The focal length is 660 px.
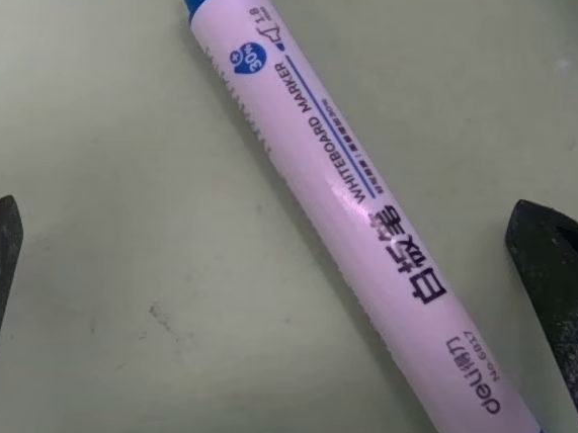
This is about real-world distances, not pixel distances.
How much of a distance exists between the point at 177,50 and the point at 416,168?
0.058 meters

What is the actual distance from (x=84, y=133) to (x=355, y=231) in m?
0.064

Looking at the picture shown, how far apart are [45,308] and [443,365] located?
0.263ft

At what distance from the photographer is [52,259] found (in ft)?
0.441

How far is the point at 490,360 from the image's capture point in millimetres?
118

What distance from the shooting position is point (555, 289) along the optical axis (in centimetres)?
11.0

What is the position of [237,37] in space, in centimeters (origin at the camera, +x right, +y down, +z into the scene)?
(-1.0, -3.4, 12.6)

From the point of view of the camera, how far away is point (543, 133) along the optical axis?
0.460 feet

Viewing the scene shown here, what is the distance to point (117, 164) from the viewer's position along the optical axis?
139 millimetres

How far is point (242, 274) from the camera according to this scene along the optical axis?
134 millimetres

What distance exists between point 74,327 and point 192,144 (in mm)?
46

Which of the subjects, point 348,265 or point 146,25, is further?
point 146,25

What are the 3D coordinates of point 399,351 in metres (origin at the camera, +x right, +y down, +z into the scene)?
(0.019, 0.024, 0.120)

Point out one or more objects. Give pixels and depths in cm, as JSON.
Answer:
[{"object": "marker", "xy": [353, 219], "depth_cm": 12.0}]

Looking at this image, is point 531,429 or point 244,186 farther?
point 244,186

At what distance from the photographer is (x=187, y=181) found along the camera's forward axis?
0.138 meters

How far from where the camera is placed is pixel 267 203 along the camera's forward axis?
137 mm
